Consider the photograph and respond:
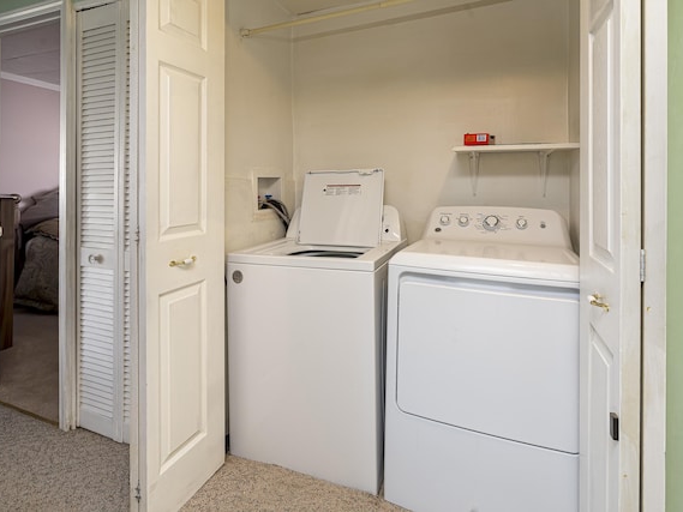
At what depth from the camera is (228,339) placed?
1.89m

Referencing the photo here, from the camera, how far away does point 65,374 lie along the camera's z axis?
6.82 feet

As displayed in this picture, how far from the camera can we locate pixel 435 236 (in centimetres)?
213

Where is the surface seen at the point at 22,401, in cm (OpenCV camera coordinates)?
(-179, 82, 238)

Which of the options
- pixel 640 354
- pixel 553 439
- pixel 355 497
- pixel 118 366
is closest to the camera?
pixel 640 354

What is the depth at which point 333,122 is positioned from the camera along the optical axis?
253 centimetres

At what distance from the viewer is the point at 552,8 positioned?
80.0 inches

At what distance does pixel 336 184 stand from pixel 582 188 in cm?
138

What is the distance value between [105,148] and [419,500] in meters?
2.06

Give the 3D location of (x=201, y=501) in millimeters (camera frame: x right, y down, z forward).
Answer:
(-539, 947, 1617)

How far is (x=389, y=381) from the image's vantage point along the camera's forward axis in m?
1.61

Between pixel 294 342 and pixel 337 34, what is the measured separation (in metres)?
1.84

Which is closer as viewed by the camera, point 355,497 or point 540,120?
point 355,497

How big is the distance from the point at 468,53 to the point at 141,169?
1.75 m

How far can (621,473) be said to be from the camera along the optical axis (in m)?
0.84

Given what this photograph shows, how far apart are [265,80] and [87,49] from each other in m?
0.85

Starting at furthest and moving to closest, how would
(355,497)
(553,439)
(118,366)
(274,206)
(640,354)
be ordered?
(274,206) → (118,366) → (355,497) → (553,439) → (640,354)

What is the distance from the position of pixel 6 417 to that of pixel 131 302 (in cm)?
145

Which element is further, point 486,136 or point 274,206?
point 274,206

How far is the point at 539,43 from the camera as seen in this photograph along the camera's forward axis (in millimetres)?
2061

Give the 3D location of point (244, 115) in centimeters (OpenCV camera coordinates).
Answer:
(-49, -71, 211)

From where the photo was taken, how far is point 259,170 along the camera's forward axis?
2.23 meters

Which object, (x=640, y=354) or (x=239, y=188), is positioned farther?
(x=239, y=188)
